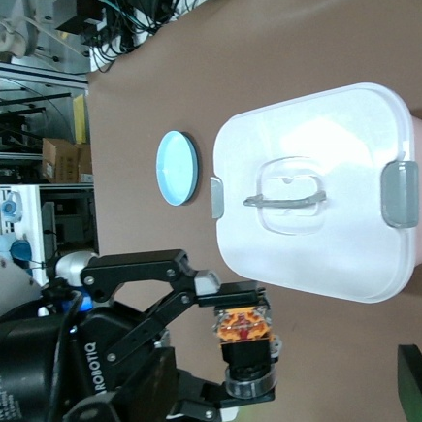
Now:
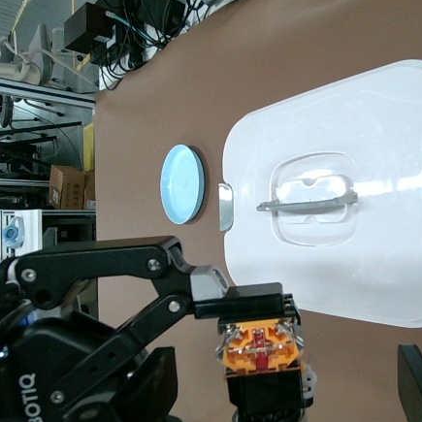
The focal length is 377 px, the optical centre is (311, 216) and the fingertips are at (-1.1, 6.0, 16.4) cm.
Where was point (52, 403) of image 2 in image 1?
[108, 361]
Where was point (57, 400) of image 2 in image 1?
[111, 359]
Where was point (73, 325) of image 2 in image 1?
[117, 311]
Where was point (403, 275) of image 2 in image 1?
[360, 262]
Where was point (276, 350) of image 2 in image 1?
[253, 327]
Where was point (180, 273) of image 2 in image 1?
[188, 277]
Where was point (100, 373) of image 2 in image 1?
[138, 342]
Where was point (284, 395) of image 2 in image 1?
[259, 355]
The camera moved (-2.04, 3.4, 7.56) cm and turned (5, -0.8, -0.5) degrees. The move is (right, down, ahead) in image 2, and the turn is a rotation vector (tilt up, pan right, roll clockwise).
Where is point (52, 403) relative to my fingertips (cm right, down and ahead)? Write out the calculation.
Match in image 1: (108, 361)
Lens distortion: small
With the camera's turn undone = (108, 361) rotated by (-5, 0.8, 0.5) degrees = (106, 397)
Disparity in x = 106 - 52 = 54 px
Pixels from centre = 106 - 311 = -205 px
Depth = (focal length · move right - pixels from centre · move ahead) / disparity = (377 · (-2.04) - (-205) · 7.56) / 54 = (-769.08 - (-1549.8)) / 54 = 780.72 / 54 = 14.5 cm
Right of the camera ≈ -10.1 cm
Down from the camera ≈ 7.3 cm
Offset = (right, down, depth) - fingertips = (-10.1, 7.3, 14.5) - (-1.1, 6.0, 16.4) = (-9.0, 1.3, -1.9) cm
Between the fingers? no
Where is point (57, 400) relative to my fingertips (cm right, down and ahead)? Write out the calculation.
Match in image 1: (111, 359)
Lens distortion: small
With the camera's turn undone = (111, 359) rotated by (-5, 0.8, 0.5) degrees = (109, 395)
Disparity in x = 109 - 57 = 52 px
Pixels from centre = 109 - 311 = -202 px
Depth = (focal length · move right - pixels from centre · move ahead) / disparity = (377 · (-2.04) - (-202) · 7.56) / 52 = (-769.08 - (-1527.12)) / 52 = 758.04 / 52 = 14.6 cm
Right of the camera ≈ -10.0 cm
Down from the camera ≈ 7.2 cm
Offset = (right, down, depth) - fingertips = (-10.0, 7.2, 14.6) - (-1.1, 6.0, 16.4) = (-8.9, 1.2, -1.8) cm
Between the fingers? no
